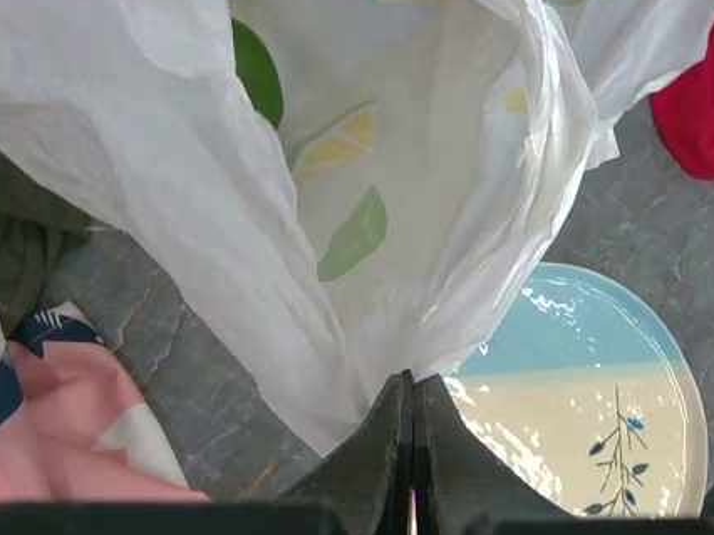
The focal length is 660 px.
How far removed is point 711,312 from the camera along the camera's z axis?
411 mm

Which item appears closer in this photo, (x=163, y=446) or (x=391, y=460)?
(x=391, y=460)

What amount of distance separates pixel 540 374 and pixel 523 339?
0.023 metres

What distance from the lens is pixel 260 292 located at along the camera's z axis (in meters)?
0.173

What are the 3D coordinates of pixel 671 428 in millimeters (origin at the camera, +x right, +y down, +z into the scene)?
(191, 98, 378)

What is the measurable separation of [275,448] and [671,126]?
0.323 meters

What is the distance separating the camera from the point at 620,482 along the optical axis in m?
0.364

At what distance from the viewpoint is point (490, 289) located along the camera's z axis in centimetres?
13.7

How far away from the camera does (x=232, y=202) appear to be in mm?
173

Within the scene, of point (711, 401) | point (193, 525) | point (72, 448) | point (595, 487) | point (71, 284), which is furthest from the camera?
point (711, 401)

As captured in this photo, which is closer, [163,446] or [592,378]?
[163,446]

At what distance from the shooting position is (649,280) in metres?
0.404

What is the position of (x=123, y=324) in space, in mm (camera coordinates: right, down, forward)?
(-113, 28, 331)

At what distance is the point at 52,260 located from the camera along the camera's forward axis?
318 mm

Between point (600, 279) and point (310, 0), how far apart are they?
0.233 metres

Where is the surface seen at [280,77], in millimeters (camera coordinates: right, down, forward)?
(-41, -104, 372)

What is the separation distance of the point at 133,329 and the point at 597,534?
1.064 feet

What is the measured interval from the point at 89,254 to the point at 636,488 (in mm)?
325

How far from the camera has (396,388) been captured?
0.431 ft

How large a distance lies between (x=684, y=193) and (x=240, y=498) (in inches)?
13.27

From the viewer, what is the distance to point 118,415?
0.307m

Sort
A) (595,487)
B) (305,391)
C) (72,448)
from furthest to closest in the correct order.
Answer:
(595,487)
(72,448)
(305,391)

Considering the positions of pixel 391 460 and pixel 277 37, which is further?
pixel 277 37
